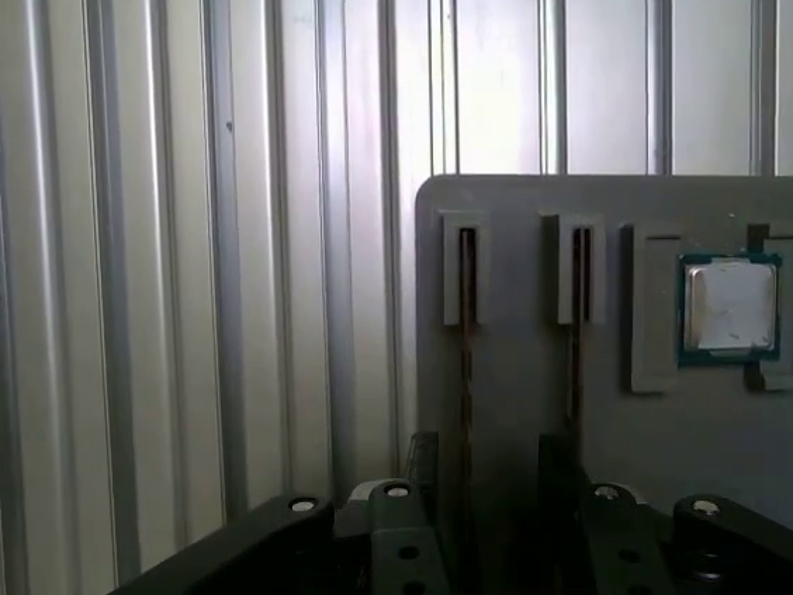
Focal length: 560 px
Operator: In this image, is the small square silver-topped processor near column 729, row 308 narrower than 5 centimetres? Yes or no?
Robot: Yes
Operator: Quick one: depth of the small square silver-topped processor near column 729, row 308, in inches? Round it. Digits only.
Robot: 7
